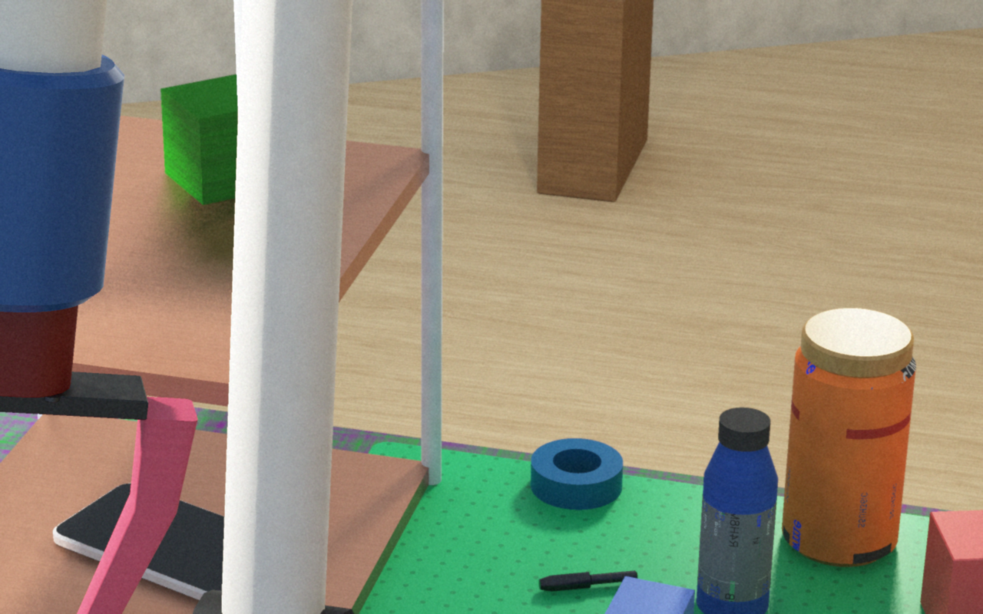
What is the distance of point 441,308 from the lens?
152.2 cm

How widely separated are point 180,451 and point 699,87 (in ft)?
13.538

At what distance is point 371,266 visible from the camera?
4.017 metres

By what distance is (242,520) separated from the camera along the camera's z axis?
1036 mm

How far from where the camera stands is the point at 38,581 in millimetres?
1443

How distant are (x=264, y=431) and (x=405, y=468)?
0.551 metres

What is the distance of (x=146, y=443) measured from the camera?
709mm

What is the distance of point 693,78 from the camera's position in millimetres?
4820

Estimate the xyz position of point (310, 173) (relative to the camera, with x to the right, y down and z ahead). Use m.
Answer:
(-0.075, -0.056, 0.996)

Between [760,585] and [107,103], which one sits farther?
[760,585]

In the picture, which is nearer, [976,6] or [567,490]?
[567,490]

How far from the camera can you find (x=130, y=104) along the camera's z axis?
15.272 feet

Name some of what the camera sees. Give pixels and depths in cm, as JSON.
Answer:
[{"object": "plug", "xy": [581, 580], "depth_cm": 146.1}, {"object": "jar", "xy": [848, 437], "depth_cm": 144.5}]

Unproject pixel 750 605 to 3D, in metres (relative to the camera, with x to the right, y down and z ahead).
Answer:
(0.155, 0.178, 1.432)

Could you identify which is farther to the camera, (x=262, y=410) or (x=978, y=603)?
(x=978, y=603)

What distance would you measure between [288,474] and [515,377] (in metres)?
2.646

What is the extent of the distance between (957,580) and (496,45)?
351.1 cm

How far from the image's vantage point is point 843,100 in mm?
4721
